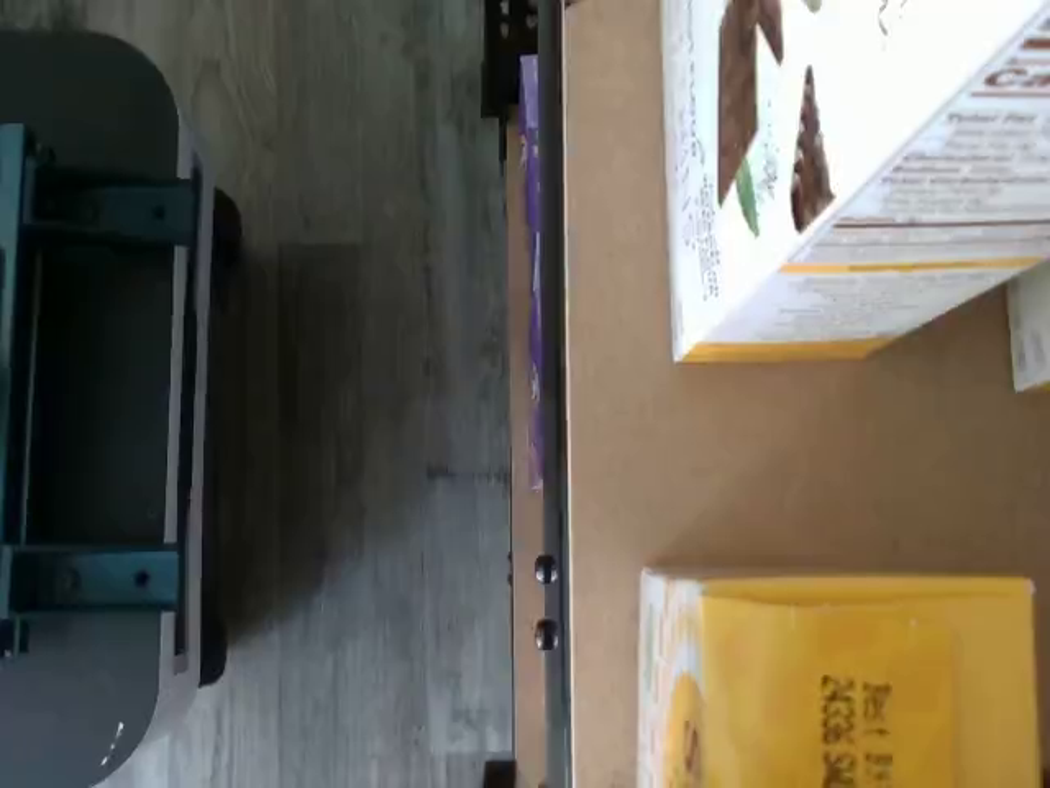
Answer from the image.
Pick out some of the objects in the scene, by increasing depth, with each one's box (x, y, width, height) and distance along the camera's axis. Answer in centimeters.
- white tea box: [663, 0, 387, 361], 14.1 cm
- dark gray cart: [0, 33, 240, 755], 64.3 cm
- purple flat package: [518, 56, 25, 433], 75.8 cm

